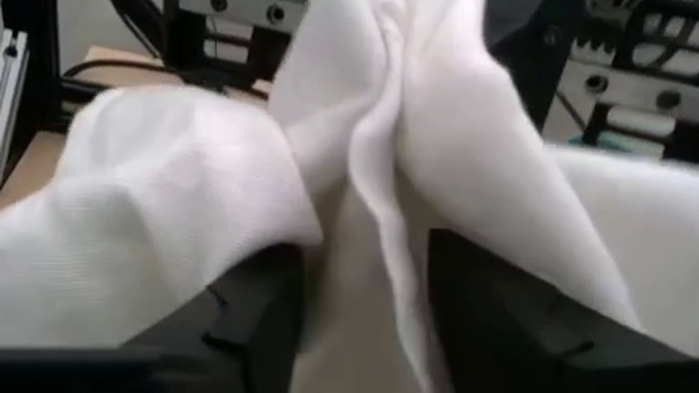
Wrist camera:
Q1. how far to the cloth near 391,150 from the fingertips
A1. 3.1 centimeters

